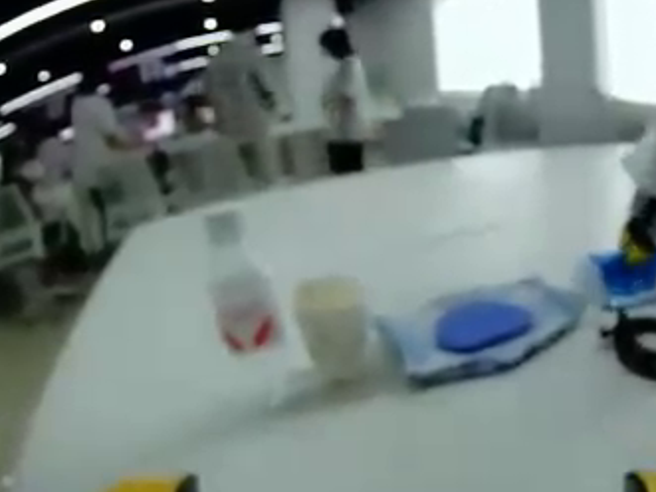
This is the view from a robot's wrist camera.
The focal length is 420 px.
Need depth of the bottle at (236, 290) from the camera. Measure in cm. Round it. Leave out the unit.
32
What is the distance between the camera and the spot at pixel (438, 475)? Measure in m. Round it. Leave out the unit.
0.25
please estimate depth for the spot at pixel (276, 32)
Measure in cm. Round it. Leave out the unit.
557
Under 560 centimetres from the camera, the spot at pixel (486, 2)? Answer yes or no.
Yes.
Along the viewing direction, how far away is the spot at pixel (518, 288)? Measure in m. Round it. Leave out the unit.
0.45
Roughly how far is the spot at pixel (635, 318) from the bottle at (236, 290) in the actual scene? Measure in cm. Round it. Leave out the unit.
40
